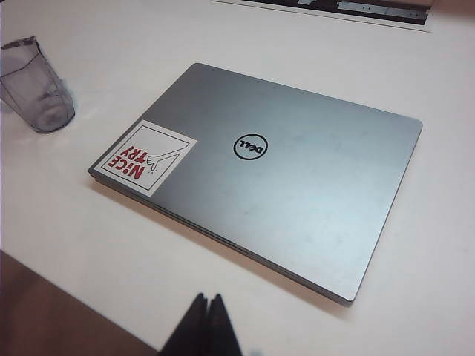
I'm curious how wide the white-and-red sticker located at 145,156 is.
3.5 in.

